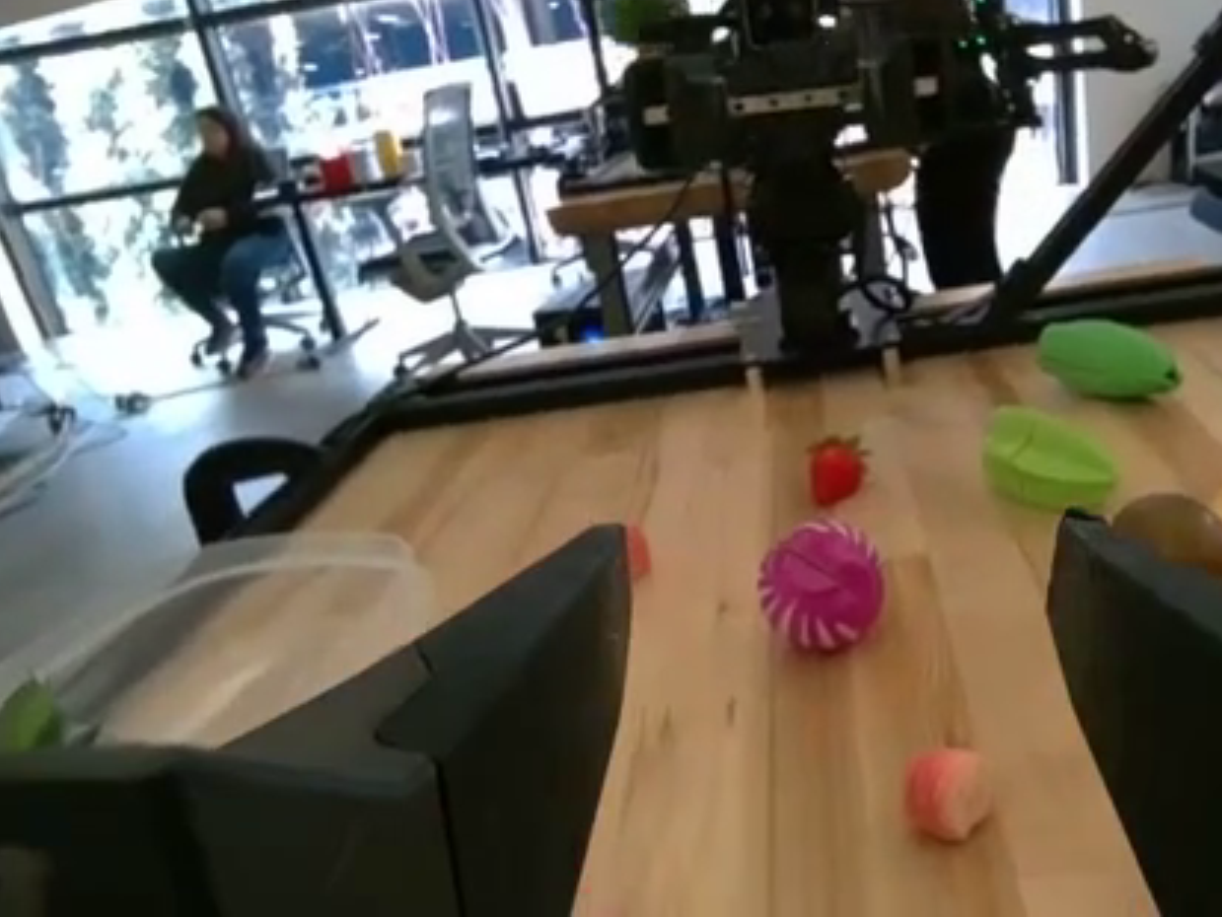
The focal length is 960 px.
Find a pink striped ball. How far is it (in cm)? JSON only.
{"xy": [824, 572], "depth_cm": 40.5}
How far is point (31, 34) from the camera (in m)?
4.326
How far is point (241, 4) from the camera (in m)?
4.246
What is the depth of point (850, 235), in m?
0.722
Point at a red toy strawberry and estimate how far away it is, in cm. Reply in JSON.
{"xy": [835, 471], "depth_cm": 54.7}
